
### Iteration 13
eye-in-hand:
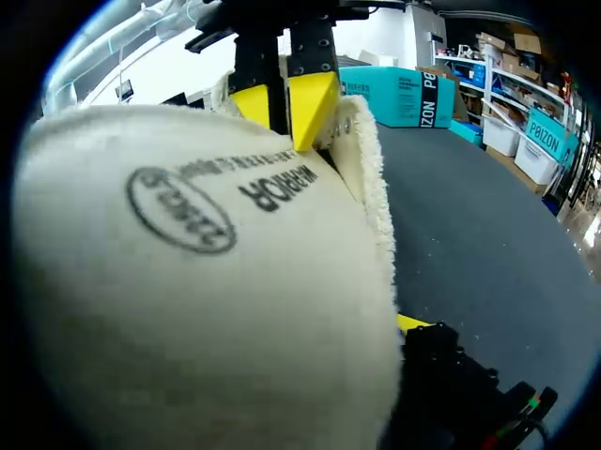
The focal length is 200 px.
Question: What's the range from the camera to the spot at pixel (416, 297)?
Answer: From where the picture was taken, the spot at pixel (416, 297) is about 11.7 centimeters away.

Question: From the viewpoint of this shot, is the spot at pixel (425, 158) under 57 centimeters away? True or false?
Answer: True

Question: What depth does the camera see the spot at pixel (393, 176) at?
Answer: The depth at the spot at pixel (393, 176) is 22.0 centimeters.


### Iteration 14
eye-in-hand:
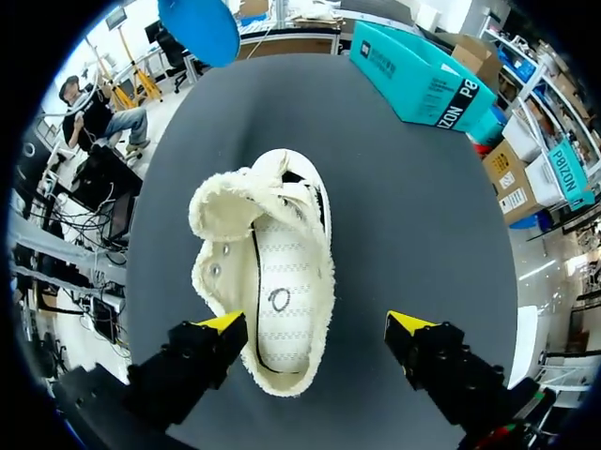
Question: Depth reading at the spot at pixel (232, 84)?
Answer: The spot at pixel (232, 84) sits 33.2 centimeters from the camera.

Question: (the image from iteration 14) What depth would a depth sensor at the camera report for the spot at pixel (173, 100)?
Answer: The range from the camera to the spot at pixel (173, 100) is 31.7 centimeters.

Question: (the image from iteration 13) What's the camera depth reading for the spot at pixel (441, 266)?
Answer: The spot at pixel (441, 266) appears at a camera distance of 13.0 centimeters.

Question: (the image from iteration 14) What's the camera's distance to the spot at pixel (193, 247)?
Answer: The distance from the camera to the spot at pixel (193, 247) is 22.1 centimeters.

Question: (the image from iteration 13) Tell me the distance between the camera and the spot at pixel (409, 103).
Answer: The photo places the spot at pixel (409, 103) at a depth of 32.0 centimeters.

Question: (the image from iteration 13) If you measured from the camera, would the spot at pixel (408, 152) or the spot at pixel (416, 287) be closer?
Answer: Of the spot at pixel (416, 287) and the spot at pixel (408, 152), the one nearer the lens is the spot at pixel (416, 287).

